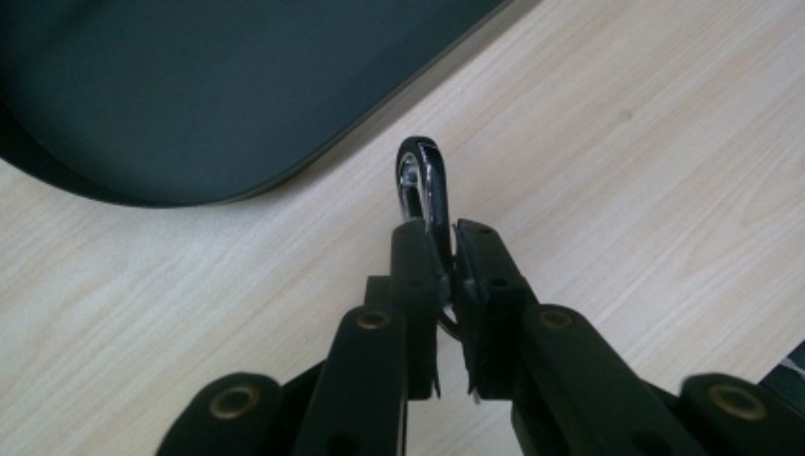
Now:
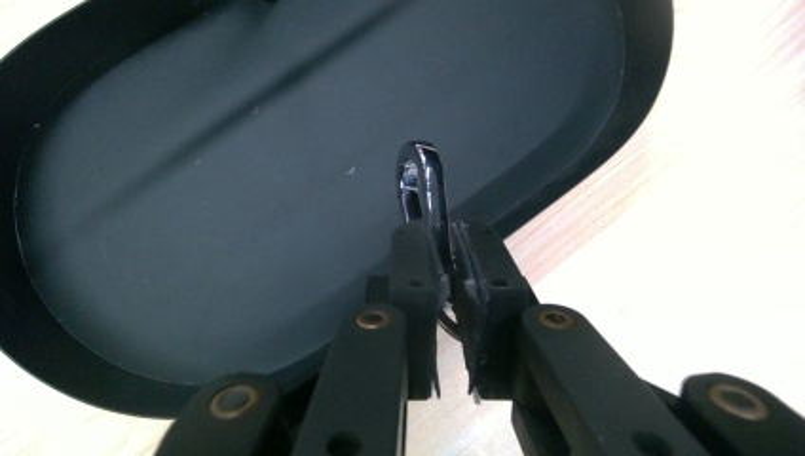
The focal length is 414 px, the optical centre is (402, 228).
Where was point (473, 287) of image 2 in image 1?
on the gripper
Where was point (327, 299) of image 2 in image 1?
[313, 109]
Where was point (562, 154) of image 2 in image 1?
out of view
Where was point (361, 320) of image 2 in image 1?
on the gripper
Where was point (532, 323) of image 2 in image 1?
on the gripper
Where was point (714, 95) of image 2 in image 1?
out of view
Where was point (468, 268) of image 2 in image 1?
on the gripper
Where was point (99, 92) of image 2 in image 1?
out of view
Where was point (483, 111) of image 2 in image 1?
out of view
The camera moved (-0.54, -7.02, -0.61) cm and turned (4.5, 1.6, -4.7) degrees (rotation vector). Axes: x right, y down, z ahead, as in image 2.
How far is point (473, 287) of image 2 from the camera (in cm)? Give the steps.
Same point in image 1: it moves with the camera, so can't triangulate
Depth ≈ 8.5 cm
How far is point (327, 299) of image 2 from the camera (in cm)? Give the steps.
Same point in image 1: (313, 109)
Lens distortion: small
Without the rotation = (313, 109) rotated by (-4.5, -1.6, 4.7) degrees = (311, 136)
Disparity in y = 136 − 299 = -163 px
Pixels from centre = 136 − 228 = -92 px
Depth = (focal length × move down − pixels from centre × move ahead) / disparity = (414 × (-7.02) − (-92) × (-0.61)) / (-163) = (-2906.28 − 56.12) / (-163) = -2962.4 / (-163) = 18.2 cm
